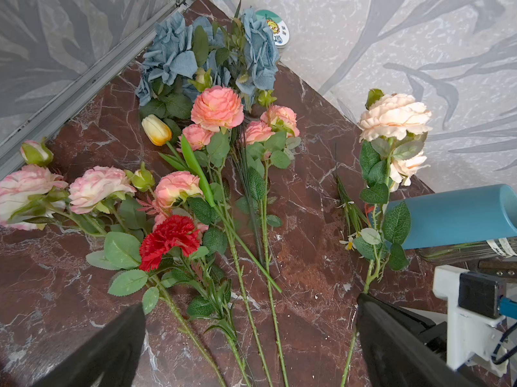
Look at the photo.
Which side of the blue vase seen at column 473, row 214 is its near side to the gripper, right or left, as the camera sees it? left
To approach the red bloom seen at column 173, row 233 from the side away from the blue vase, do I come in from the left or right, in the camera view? left
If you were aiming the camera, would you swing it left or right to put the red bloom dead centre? left
